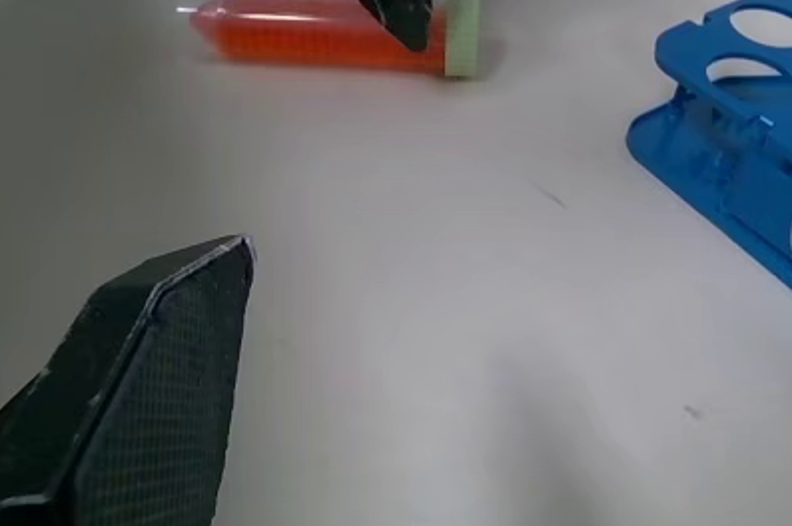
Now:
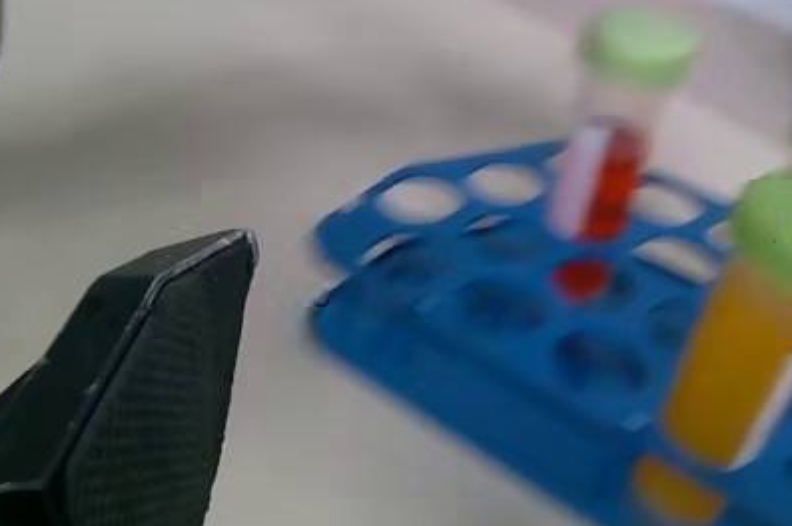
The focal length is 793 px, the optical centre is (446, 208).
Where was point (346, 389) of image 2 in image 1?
[658, 198]
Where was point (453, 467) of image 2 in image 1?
[755, 287]
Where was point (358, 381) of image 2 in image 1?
[670, 194]
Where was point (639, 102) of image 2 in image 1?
out of view
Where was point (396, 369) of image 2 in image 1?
[711, 189]
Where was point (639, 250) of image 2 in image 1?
out of view
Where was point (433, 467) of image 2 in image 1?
[735, 282]
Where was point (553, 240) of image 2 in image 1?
out of view
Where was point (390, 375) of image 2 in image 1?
[704, 193]
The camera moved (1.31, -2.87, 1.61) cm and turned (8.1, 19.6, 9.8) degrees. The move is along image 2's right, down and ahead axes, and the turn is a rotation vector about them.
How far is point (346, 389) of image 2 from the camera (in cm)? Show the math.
Same point in image 1: (658, 198)
Lens distortion: small
Corrected for the turn = (658, 198) rotated by (-8.1, -19.6, -9.8) degrees = (388, 298)
Shift in y = 298 − 389 = -91 px
Pixels from centre = 298 − 208 = 90 px
Depth = (focal length × move down − pixels from centre × move ahead) ÷ shift = (793 × (-2.87) − 90 × 1.61) ÷ (-91) = (-2275.91 − 144.9) ÷ (-91) = -2420.81 ÷ (-91) = 26.6 cm
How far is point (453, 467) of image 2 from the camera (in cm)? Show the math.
Same point in image 1: (755, 287)
Lens distortion: small
Corrected for the turn = (755, 287) rotated by (-8.1, -19.6, -9.8) degrees = (491, 364)
Shift in y = 364 − 467 = -103 px
Pixels from centre = 364 − 208 = 156 px
Depth = (focal length × move down − pixels from centre × move ahead) ÷ shift = (793 × (-2.87) − 156 × 1.61) ÷ (-103) = (-2275.91 − 251.16) ÷ (-103) = -2527.07 ÷ (-103) = 24.5 cm
